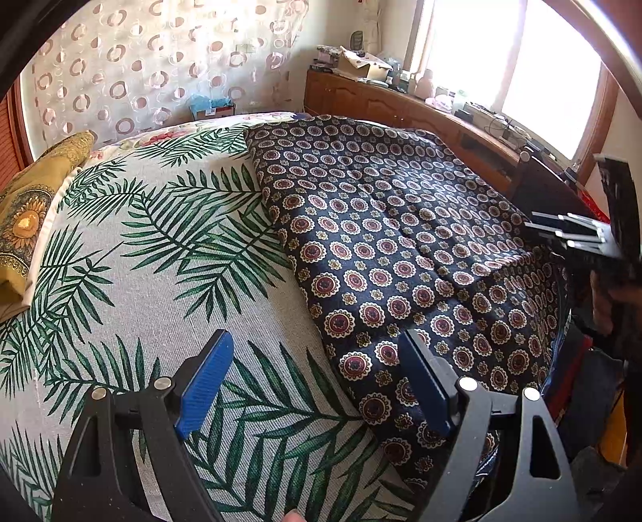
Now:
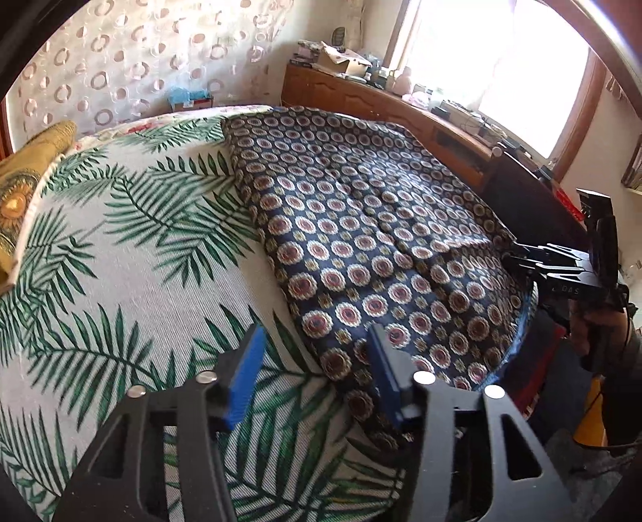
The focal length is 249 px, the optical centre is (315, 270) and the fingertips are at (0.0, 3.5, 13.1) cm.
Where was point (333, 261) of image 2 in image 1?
[371, 292]
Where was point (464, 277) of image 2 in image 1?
[506, 303]
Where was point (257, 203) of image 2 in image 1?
[286, 225]
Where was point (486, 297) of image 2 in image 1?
[527, 326]
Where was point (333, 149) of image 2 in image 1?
[365, 160]
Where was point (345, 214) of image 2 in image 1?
[382, 236]
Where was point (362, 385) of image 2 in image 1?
[402, 431]
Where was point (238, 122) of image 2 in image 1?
[263, 132]
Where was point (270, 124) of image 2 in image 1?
[296, 134]
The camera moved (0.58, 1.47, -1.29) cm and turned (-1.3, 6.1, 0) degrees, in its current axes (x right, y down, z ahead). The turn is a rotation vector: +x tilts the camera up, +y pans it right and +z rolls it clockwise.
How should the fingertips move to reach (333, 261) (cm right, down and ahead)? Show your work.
Match in image 1: (371, 292)
Lens distortion: small
Corrected for the turn = (371, 292) rotated by (1.3, -6.1, 0) degrees = (344, 286)
Disparity in y = 286 - 261 = 25 px
Pixels from centre = 286 - 270 = 16 px
Depth = (focal length * move down - pixels from centre * move ahead) / disparity = (249 * 1.47 - 16 * (-1.29)) / 25 = (366.03 - (-20.64)) / 25 = 386.67 / 25 = 15.5 cm
Right of the camera = (x - centre x) * depth / focal length = (333 - 315) * 15.5 / 249 = 1.1 cm
Down from the camera = (y - centre y) * depth / focal length = (261 - 270) * 15.5 / 249 = -0.6 cm
From the fingertips = (right, down, depth) - fingertips = (1.1, -0.6, 15.5) - (0.0, 3.5, 13.1) = (1.1, -4.1, 2.4) cm
Between the fingers? no
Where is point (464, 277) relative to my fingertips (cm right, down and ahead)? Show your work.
Match in image 1: (506, 303)
Lens distortion: too large to triangulate
Depth by eye ~ 16.5 cm
Right of the camera ~ 11.4 cm
Down from the camera ~ 0.6 cm
From the fingertips = (right, down, depth) - fingertips = (11.4, 0.6, 16.5) - (0.0, 3.5, 13.1) = (11.4, -2.9, 3.4) cm
Between the fingers? no
